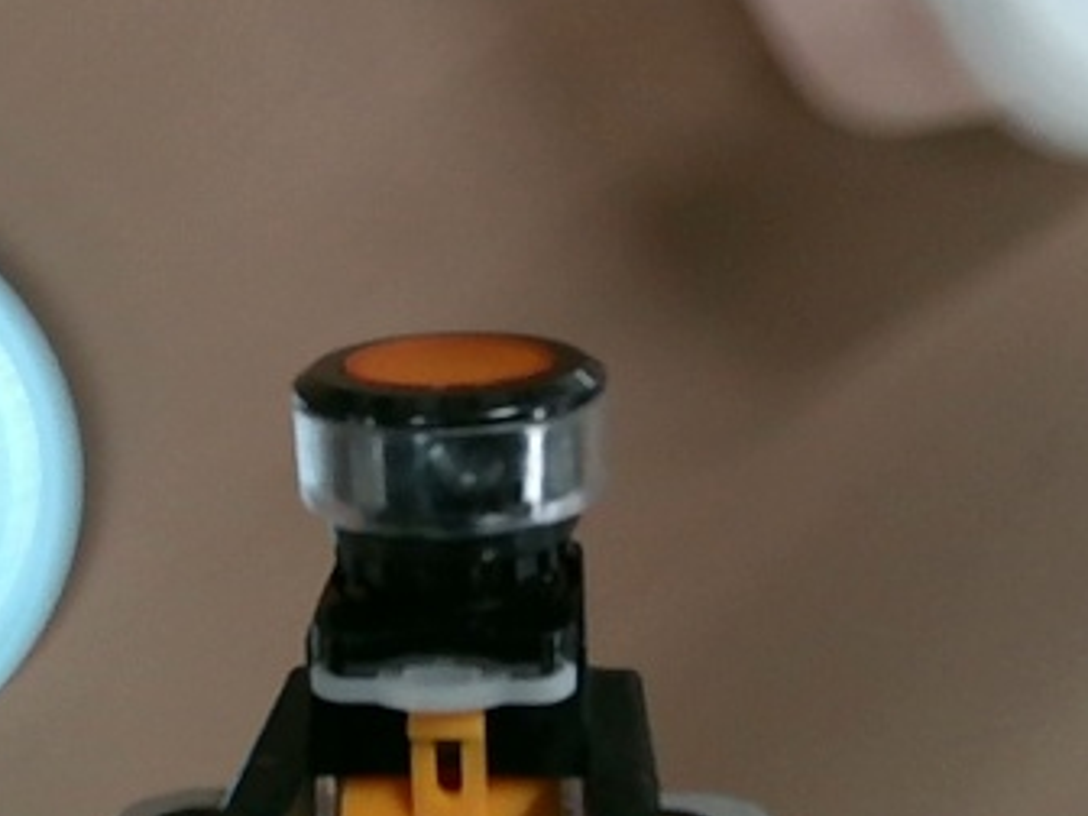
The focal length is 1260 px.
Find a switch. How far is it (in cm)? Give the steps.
Position in the image: (442, 454)
Edges: (309, 652), (581, 652)
Size in pixels = 581 - 309 = 272 px
True size: about 2.7 cm
Distance from the camera = focal length * true size / size in pixels = 1260 * 2.7 / 272 = 12.5 cm
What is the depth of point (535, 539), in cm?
12.5
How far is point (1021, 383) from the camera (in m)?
0.486
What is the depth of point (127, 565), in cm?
40.1
